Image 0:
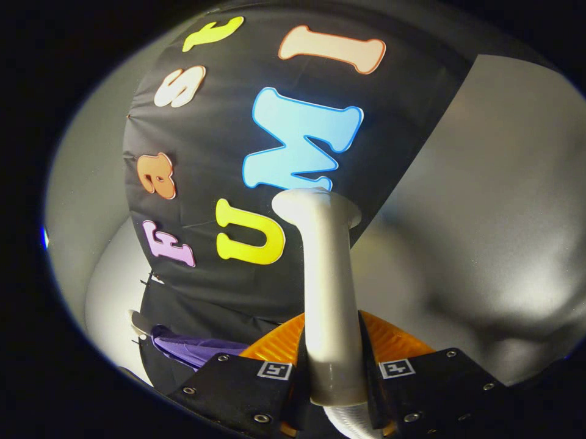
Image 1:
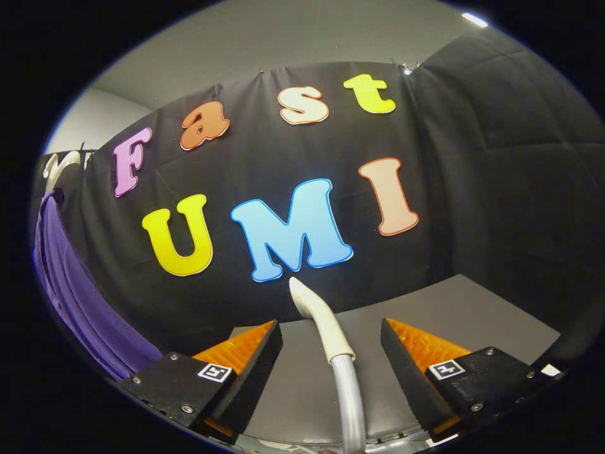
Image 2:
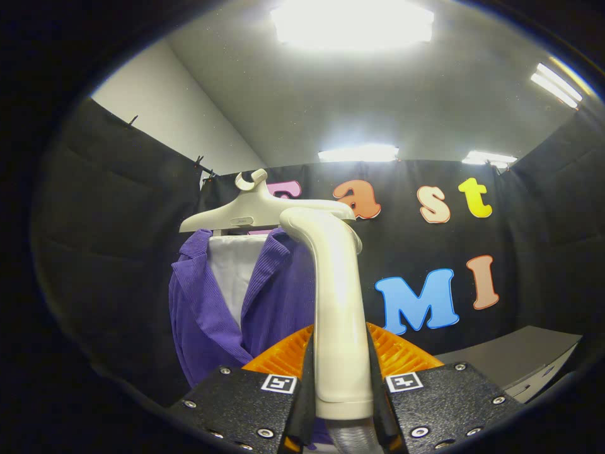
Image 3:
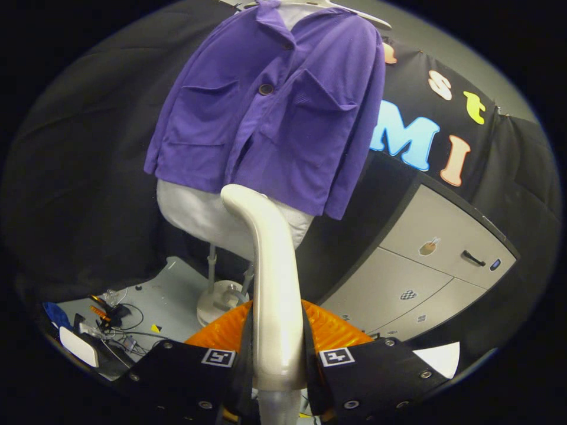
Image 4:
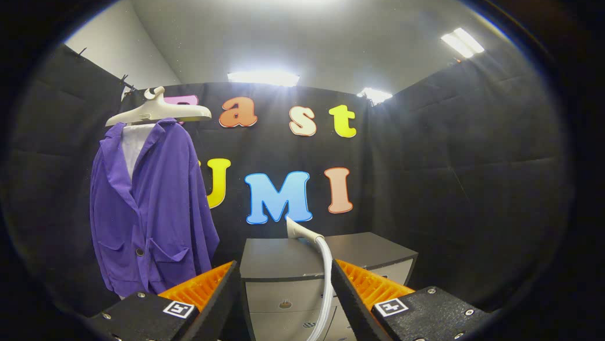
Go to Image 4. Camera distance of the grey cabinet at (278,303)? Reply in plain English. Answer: Maybe 348 mm.
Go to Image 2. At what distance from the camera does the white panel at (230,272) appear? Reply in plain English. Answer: About 328 mm from the camera.
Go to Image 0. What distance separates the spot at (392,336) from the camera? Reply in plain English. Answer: That's 82 mm.
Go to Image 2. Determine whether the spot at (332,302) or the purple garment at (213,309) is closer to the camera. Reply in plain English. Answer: The spot at (332,302) is closest.
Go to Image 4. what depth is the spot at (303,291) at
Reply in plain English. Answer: Looks like 362 mm.
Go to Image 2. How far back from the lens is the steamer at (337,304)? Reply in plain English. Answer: Roughly 113 mm from the viewpoint.
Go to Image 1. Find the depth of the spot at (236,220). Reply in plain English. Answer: Roughly 675 mm.
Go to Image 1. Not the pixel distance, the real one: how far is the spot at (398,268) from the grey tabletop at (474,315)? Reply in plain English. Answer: Best guess: 464 mm.
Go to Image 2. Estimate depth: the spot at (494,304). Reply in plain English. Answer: 590 mm, roughly.
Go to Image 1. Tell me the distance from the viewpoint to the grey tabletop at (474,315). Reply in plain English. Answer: That's 212 mm.
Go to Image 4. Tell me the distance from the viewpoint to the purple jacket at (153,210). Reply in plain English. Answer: I'd say 326 mm.
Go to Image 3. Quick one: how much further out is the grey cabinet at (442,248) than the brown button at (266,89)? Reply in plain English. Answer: Roughly 57 mm farther from the camera.
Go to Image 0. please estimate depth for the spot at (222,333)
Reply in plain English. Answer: Somewhere near 985 mm.
